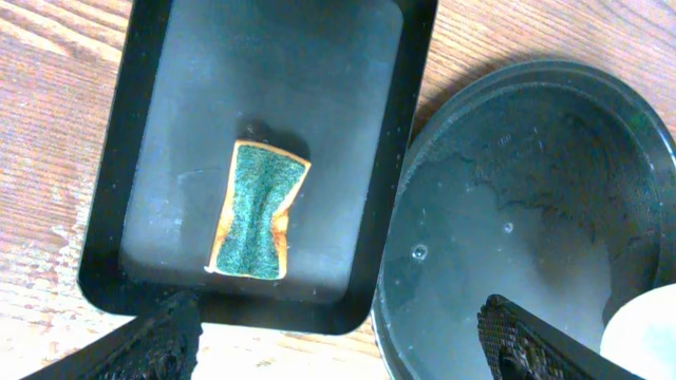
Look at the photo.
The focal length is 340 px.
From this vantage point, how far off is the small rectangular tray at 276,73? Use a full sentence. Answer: The small rectangular tray at 276,73 appears at a camera distance of 0.258m.
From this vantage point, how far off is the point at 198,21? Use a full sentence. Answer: The point at 198,21 appears at a camera distance of 0.242m.
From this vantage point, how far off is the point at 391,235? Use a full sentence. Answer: The point at 391,235 appears at a camera distance of 0.287m.
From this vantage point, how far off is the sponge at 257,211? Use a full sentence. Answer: The sponge at 257,211 appears at a camera distance of 0.235m.
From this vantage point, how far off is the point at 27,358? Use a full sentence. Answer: The point at 27,358 appears at a camera distance of 0.231m.
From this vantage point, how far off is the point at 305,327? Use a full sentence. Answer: The point at 305,327 appears at a camera distance of 0.254m.
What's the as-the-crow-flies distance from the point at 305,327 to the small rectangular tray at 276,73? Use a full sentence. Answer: A string stretched from the point at 305,327 to the small rectangular tray at 276,73 would measure 0.192m.
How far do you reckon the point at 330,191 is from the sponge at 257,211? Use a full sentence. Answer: A straight line from the point at 330,191 to the sponge at 257,211 would be 0.064m long.
